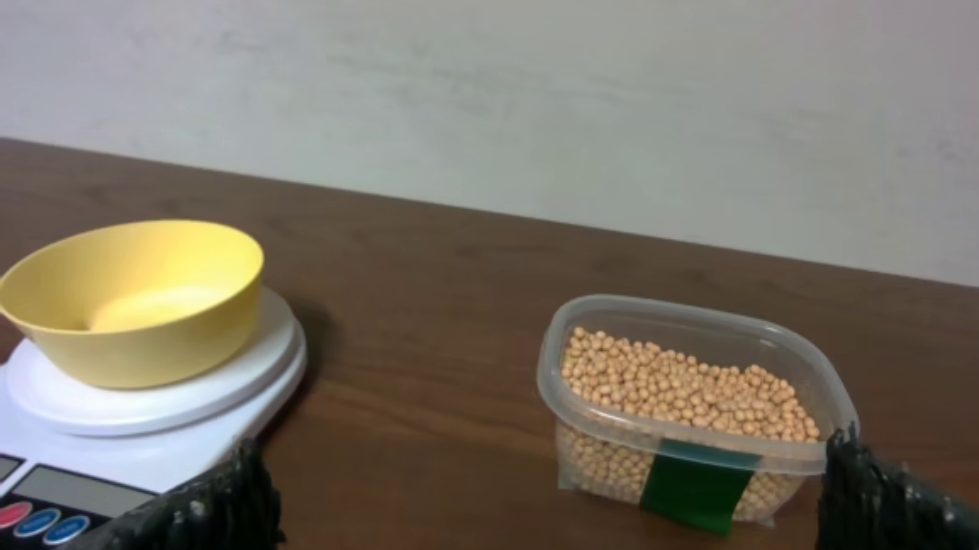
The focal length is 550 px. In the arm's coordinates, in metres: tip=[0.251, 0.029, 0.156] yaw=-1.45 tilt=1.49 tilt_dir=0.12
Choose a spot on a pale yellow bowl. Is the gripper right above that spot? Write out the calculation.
Pale yellow bowl: pixel (134, 297)
Where the gripper would land: below the picture
Offset right in the picture ≈ -0.228 m
Offset up in the picture ≈ 0.210 m
Picture right, in the arm's axes = (cos(yaw), sin(yaw)) = (cos(-1.45), sin(-1.45)) = (0.121, -0.993)
Picture up, in the arm's axes = (-sin(yaw), cos(yaw)) = (0.993, 0.121)
Move = offset right × picture right + offset up × picture up = -0.228 × (0.121, -0.993) + 0.210 × (0.993, 0.121) = (0.181, 0.252) m
New position = tip + move = (0.251, 0.029) + (0.181, 0.252) = (0.432, 0.281) m
Length of the move = √(0.181² + 0.252²) = 0.310 m
Lined up (within 0.02 m)? 0.310 ≥ 0.02, so no
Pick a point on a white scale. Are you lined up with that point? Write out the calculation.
White scale: pixel (67, 443)
Where the gripper would land: below the picture
Offset right in the picture ≈ -0.214 m
Offset up in the picture ≈ 0.126 m
Picture right, in the arm's axes = (cos(yaw), sin(yaw)) = (cos(-1.45), sin(-1.45)) = (0.121, -0.993)
Picture up, in the arm's axes = (-sin(yaw), cos(yaw)) = (0.993, 0.121)
Move = offset right × picture right + offset up × picture up = -0.214 × (0.121, -0.993) + 0.126 × (0.993, 0.121) = (0.099, 0.228) m
New position = tip + move = (0.251, 0.029) + (0.099, 0.228) = (0.350, 0.257) m
Length of the move = √(0.099² + 0.228²) = 0.249 m
Lined up (within 0.02 m)? 0.249 ≥ 0.02, so no
